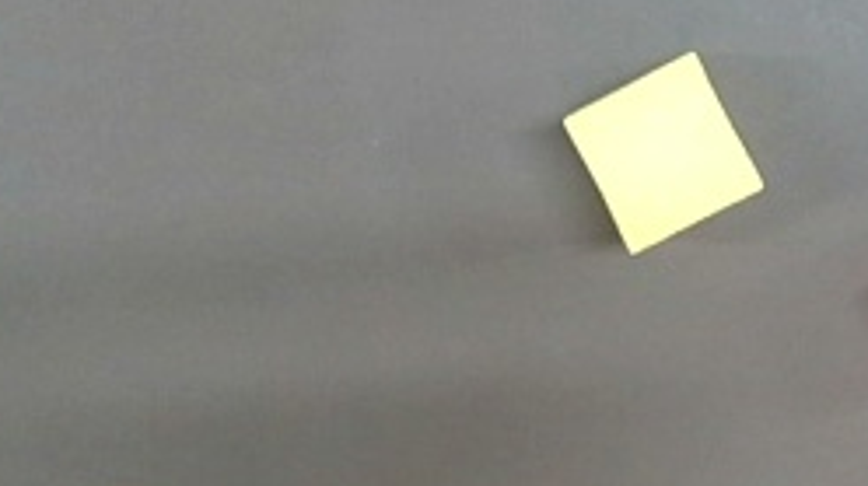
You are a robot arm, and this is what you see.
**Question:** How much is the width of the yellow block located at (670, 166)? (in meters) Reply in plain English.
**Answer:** From the image, the width of the yellow block located at (670, 166) is estimated at 0.059m.

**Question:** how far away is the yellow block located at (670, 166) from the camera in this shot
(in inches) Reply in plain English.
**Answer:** The range from the camera to the yellow block located at (670, 166) is 21.4in.

